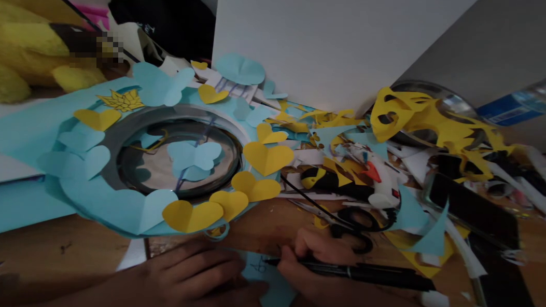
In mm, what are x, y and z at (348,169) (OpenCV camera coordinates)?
(115, 32, 262)

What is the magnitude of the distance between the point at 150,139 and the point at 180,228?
0.418ft

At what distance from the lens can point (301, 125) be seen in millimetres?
257

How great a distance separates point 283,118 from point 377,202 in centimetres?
19.0

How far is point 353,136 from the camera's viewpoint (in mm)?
286

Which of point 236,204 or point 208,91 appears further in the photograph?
point 208,91

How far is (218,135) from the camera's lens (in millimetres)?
214

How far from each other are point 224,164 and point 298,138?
0.427 ft

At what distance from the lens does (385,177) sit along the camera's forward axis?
0.762 feet

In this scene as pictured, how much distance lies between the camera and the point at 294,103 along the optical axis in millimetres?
309

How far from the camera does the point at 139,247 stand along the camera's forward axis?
144mm

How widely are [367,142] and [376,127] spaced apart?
1.38 inches

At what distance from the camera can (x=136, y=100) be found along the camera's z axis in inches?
6.06

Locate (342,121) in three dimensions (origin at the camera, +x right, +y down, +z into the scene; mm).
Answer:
(116, -72, 292)

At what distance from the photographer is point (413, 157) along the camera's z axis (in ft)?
0.97

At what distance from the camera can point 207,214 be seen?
13.8cm

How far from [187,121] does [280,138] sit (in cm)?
13.1

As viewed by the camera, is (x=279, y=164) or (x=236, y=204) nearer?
(x=236, y=204)

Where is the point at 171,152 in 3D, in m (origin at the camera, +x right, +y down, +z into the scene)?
(-0.109, -0.002, 0.168)

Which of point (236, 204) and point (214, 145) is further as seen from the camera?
point (214, 145)

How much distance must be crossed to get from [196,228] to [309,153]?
19.2 centimetres
